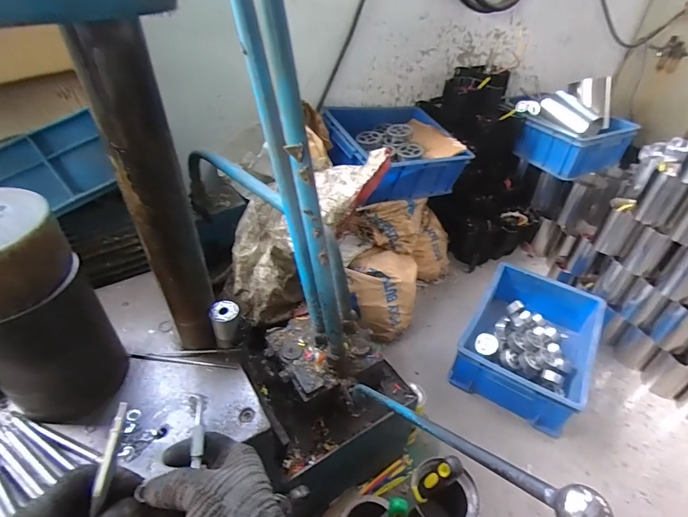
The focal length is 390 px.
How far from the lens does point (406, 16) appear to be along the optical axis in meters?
1.163

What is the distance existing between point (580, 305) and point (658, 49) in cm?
144.0

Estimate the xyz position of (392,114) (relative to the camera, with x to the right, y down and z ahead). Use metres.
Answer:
(0.157, -0.464, 1.268)

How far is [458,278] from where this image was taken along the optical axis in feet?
4.478

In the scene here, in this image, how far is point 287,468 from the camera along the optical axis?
62.8 cm

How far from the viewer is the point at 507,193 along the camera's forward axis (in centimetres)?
143.5

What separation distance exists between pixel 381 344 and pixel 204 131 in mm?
733

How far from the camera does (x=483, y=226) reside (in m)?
1.379

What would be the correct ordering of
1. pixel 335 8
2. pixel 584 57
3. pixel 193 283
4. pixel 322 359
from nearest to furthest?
1. pixel 193 283
2. pixel 322 359
3. pixel 335 8
4. pixel 584 57

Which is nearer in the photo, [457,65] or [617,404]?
[617,404]

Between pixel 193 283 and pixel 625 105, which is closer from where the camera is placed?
pixel 193 283

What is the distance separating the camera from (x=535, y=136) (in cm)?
130.6

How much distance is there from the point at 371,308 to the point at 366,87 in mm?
676

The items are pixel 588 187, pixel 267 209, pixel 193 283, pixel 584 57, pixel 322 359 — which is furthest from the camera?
pixel 584 57

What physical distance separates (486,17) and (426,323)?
1033 mm

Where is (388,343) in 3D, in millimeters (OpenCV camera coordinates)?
(125, 242, 1119)

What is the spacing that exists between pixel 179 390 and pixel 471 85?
1250mm

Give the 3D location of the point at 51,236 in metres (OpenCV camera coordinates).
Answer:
(-0.309, -0.024, 0.415)

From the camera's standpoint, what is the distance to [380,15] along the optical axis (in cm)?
111.2

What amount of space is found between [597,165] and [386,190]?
792mm

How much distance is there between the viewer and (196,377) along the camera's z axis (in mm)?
547

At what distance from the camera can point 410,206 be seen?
1.156 m

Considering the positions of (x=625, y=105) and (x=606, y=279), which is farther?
(x=625, y=105)
